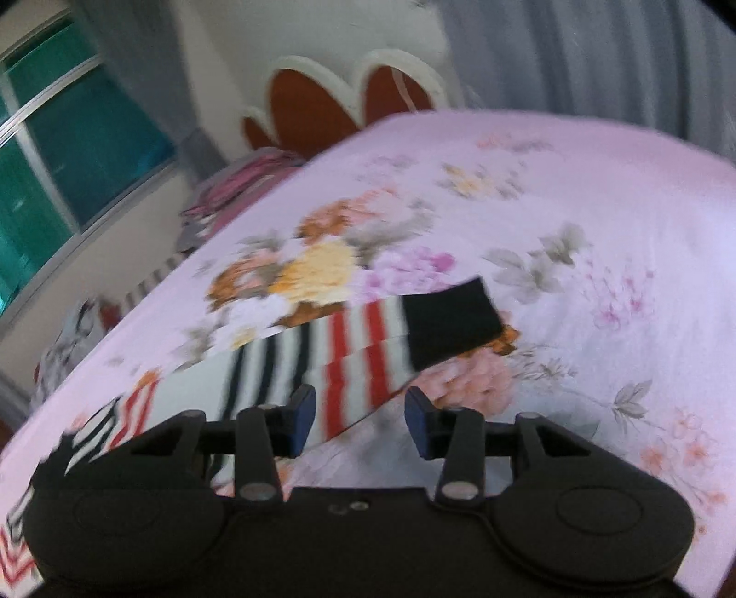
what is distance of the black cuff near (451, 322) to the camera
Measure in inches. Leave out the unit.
10.5
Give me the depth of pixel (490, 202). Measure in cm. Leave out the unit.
37.3
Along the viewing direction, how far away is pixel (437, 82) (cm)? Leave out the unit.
80.0
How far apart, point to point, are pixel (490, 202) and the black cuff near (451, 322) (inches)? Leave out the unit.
7.6
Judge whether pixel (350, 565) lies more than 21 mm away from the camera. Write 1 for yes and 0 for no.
1
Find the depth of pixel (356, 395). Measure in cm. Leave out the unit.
25.3
